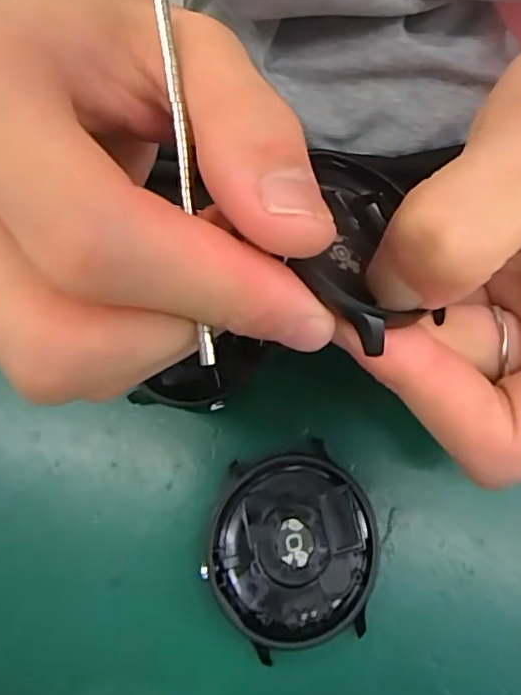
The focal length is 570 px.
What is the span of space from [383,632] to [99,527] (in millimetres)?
84

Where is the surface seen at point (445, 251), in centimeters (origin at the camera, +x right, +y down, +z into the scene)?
(3.1, -1.6, 9.1)

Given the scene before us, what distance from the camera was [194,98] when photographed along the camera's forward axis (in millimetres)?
110

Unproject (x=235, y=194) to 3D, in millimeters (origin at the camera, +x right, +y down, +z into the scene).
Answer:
(-4, -28, 98)

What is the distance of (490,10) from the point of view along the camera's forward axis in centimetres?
32.6

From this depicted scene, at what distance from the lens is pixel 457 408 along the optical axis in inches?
4.43

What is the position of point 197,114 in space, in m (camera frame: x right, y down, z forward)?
(-0.012, -0.047, 0.109)

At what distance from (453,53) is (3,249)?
0.323 meters

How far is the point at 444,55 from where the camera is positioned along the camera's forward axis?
32.2cm

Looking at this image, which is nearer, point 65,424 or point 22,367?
point 22,367

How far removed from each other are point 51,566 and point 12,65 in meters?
0.136

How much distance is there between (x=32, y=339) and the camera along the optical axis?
101mm

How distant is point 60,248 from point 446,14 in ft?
1.140

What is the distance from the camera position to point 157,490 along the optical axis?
0.588 ft

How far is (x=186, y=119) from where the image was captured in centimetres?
11.1

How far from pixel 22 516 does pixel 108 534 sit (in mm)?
26

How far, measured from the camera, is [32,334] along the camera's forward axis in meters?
0.101

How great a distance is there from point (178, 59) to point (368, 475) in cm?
12.5

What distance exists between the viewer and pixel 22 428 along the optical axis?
189 mm
